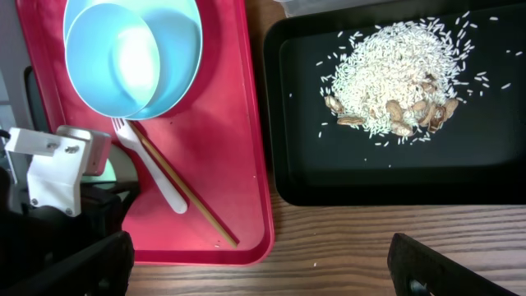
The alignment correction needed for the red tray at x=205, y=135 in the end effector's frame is 69 mm left and 52 mm down.
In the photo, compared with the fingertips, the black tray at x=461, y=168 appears higher.
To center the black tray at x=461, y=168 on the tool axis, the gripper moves 205 mm right and 62 mm down.
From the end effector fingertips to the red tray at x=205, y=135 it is 249 mm.
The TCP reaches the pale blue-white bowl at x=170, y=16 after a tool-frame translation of 105 mm left, 82 mm up and 265 mm forward.
